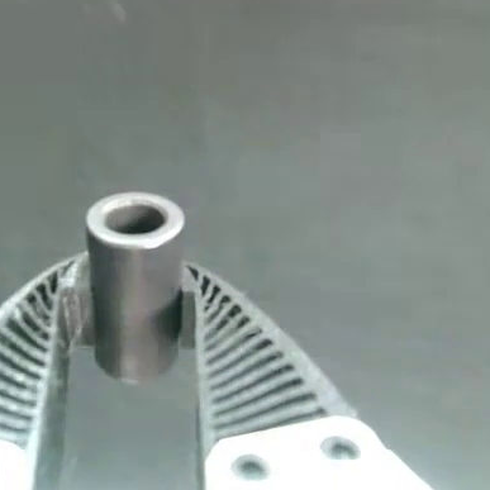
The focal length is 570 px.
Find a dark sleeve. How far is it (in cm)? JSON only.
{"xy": [133, 289], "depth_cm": 11.3}
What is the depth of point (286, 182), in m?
0.286
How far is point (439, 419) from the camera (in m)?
0.243
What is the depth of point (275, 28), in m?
0.336
